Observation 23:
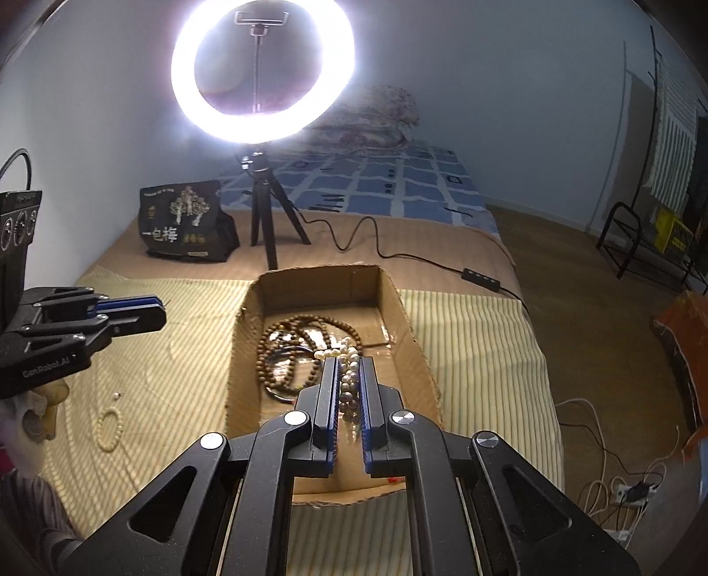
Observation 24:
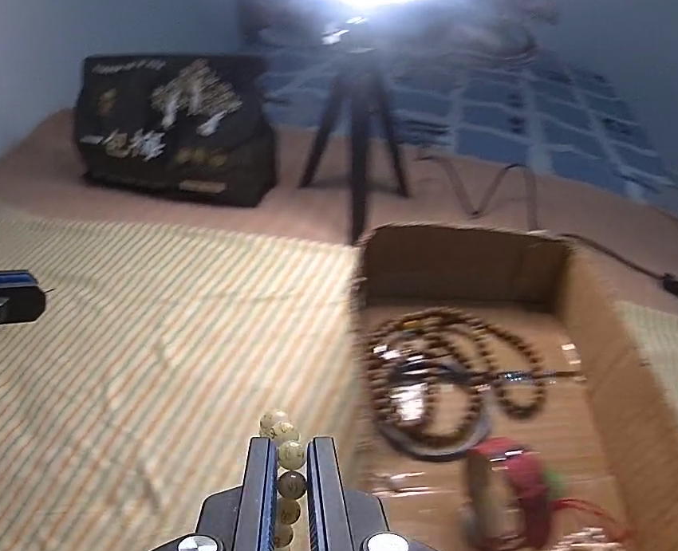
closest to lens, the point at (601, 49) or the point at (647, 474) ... The point at (647, 474)
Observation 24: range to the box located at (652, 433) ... 23.2 centimetres
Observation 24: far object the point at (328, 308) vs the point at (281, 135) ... The point at (281, 135)
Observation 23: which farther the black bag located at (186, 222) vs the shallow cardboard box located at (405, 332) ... The black bag
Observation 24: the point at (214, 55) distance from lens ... 43.9 centimetres
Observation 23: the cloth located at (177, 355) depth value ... 30.9 centimetres
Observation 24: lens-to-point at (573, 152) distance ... 70.6 centimetres
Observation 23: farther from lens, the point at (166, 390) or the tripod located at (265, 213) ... The tripod located at (265, 213)
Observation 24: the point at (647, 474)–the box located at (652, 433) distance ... 2.4 centimetres
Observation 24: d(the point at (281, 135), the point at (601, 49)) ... 128.7 centimetres
